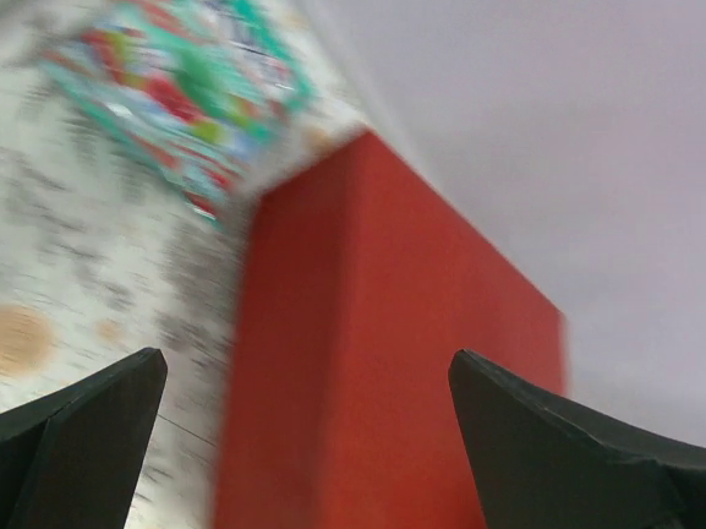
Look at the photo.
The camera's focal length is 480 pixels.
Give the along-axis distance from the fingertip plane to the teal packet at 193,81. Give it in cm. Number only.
23.3

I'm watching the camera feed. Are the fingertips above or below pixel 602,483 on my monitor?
above

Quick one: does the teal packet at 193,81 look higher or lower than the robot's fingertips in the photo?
higher

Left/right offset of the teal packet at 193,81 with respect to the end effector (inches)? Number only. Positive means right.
-3.1

